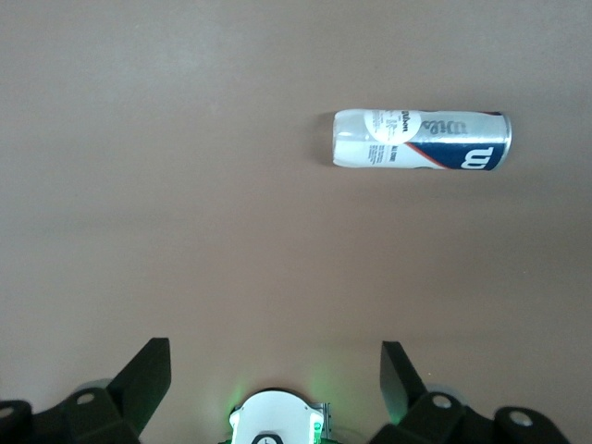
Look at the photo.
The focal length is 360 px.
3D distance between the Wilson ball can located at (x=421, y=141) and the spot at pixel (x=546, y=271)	33 cm
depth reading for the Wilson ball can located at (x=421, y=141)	44 cm
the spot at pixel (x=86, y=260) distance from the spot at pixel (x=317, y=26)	52 cm
